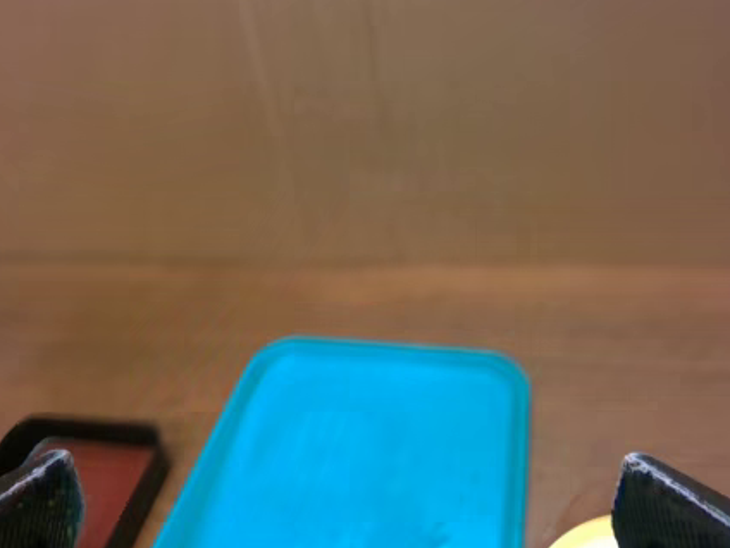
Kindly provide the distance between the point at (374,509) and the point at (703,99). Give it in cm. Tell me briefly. Approximately 48.8 centimetres.
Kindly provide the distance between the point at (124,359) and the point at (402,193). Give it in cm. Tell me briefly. Approximately 40.6 centimetres.
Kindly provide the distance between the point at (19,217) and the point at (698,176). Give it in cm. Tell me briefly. Approximately 95.5 centimetres.
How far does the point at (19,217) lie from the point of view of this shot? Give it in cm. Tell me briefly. 88.6 centimetres.
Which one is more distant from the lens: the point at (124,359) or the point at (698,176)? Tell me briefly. Probably the point at (124,359).
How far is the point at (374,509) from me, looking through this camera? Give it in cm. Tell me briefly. Roughly 47.9 centimetres.
